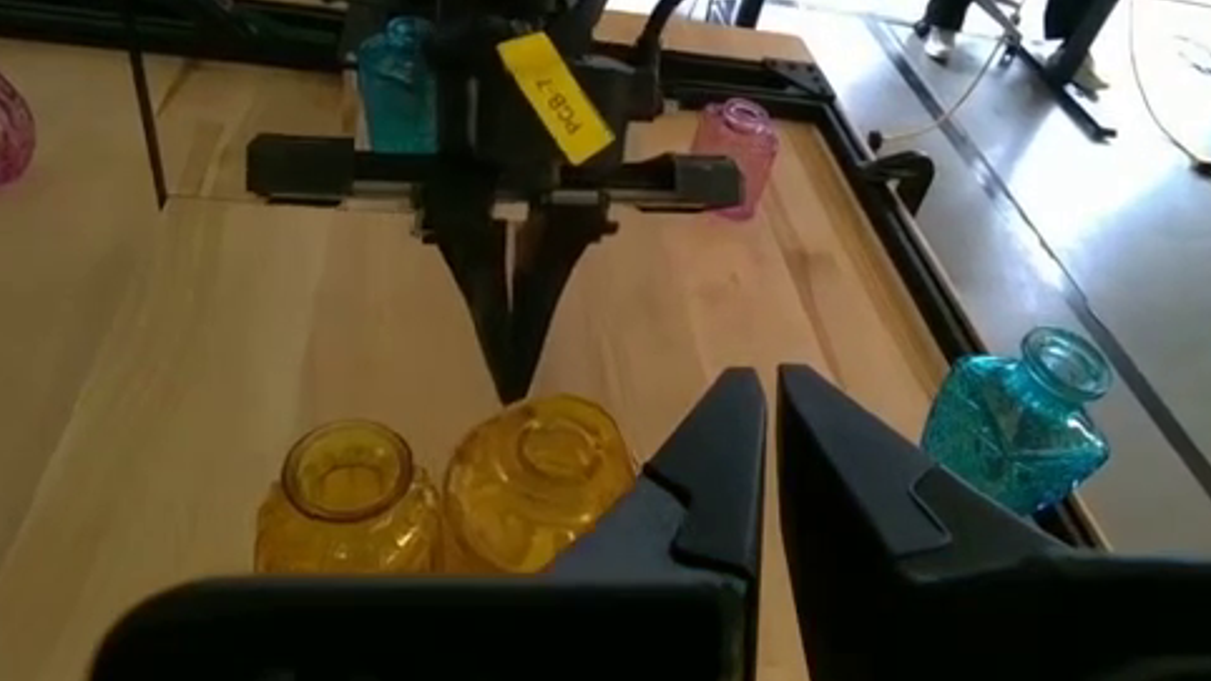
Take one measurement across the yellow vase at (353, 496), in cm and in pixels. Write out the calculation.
Actual span ≈ 4.8 cm
Endpoints: (270, 496), (435, 496)
Apparent span = 435 − 270 = 165 px
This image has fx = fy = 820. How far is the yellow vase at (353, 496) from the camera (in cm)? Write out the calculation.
Distance from the camera = focal length × actual span ÷ apparent span = 820 × 4.8 ÷ 165 = 23.9 cm
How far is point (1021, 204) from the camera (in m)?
2.585
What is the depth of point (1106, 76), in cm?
353.9
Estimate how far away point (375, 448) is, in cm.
25.2
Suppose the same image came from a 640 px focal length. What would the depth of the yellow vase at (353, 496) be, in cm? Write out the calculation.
Distance from the camera = focal length × actual span ÷ apparent span = 640 × 4.8 ÷ 165 = 18.6 cm
